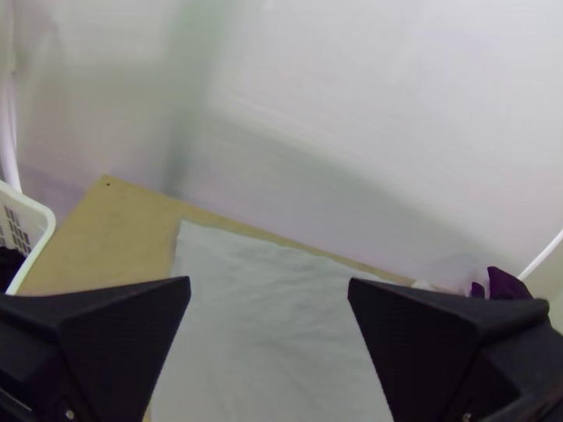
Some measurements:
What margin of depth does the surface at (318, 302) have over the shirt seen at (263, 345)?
About 10cm
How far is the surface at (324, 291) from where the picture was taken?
About 48cm
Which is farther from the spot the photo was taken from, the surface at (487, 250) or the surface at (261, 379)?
The surface at (487, 250)
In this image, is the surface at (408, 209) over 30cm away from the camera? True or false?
True
